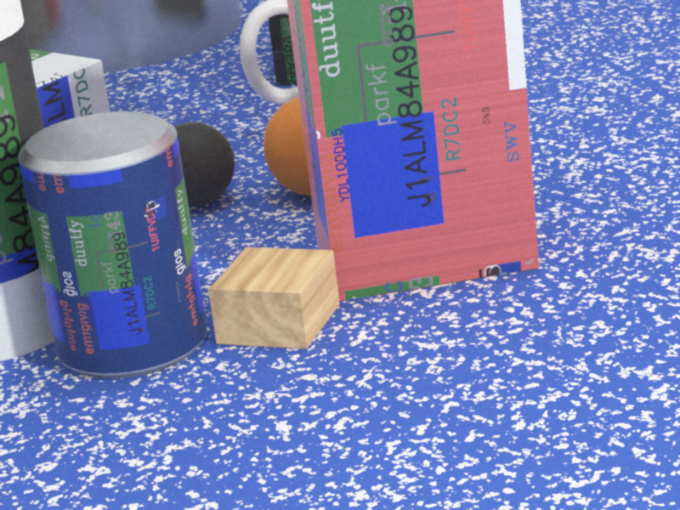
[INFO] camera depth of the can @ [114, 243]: 80.6 centimeters
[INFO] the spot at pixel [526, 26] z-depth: 128.5 centimeters
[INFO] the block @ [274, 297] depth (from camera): 83.8 centimeters
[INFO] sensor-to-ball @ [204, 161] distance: 100.4 centimeters
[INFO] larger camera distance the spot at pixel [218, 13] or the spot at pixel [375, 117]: the spot at pixel [218, 13]
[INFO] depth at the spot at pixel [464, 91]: 85.6 centimeters
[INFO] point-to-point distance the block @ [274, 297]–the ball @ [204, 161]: 18.7 centimeters
